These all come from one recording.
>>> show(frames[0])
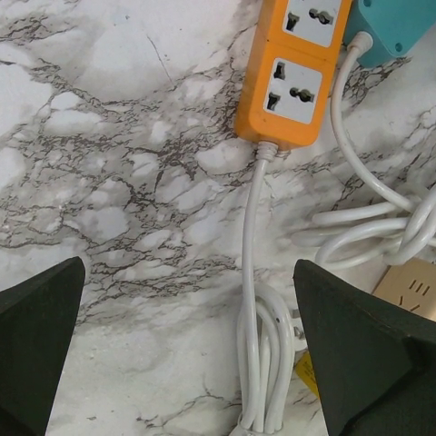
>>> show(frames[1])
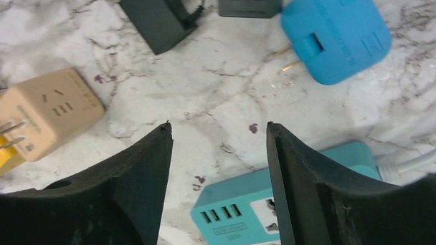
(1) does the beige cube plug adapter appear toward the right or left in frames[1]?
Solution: left
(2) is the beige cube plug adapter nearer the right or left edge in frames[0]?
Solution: right
